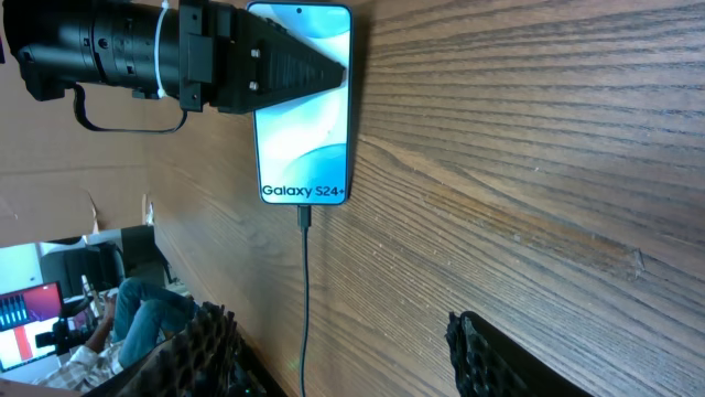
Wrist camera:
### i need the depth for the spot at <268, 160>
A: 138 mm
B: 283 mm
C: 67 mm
B

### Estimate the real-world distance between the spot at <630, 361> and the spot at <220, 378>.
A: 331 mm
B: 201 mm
B

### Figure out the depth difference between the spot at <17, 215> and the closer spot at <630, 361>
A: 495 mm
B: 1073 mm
A

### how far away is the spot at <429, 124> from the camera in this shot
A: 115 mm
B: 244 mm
B

